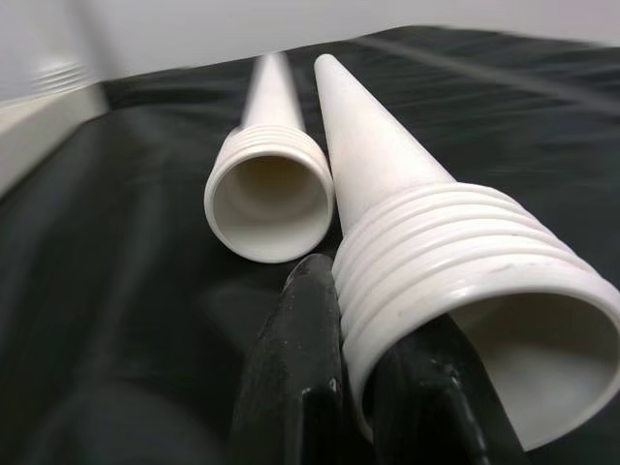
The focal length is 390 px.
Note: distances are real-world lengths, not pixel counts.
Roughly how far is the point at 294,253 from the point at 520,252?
0.353 feet

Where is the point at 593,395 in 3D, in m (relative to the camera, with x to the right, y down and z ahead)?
(0.050, 0.029, 0.068)

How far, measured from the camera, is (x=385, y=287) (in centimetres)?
6.2

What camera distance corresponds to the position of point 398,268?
0.064 meters

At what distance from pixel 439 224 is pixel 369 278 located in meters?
0.015

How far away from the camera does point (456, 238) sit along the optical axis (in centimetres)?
6.3

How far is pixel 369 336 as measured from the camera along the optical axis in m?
0.060

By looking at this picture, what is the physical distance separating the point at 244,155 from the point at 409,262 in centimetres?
9.2

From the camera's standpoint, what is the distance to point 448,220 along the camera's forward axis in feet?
0.219

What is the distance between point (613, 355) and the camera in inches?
2.52

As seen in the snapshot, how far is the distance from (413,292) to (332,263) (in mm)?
25

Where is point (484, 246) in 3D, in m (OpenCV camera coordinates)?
(0.028, 0.003, 0.061)

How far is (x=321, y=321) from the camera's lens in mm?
61

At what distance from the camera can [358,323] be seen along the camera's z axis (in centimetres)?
6.3

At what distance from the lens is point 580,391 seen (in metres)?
0.070

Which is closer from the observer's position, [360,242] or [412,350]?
[412,350]

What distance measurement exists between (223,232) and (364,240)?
9.5 cm

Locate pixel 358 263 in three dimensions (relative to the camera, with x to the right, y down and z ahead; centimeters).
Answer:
(0.9, 0.7, 7.2)
